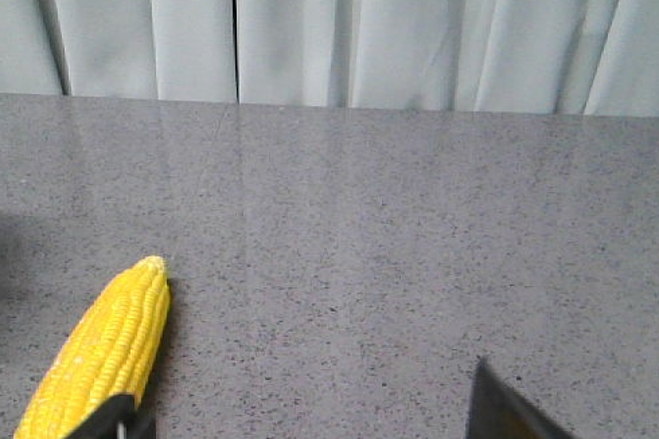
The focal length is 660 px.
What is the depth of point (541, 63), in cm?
71.2
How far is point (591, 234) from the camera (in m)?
0.543
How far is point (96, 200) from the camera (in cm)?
57.2
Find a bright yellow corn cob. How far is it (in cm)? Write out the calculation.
Location: (105, 360)
Edges: (63, 348), (140, 395)
Apparent size = √((140 − 63)² + (395 − 348)²) = 90 px
Actual size ≈ 4.8 cm
Depth = focal length × actual size ÷ apparent size = 660 × 4.8 ÷ 90 = 35.2 cm
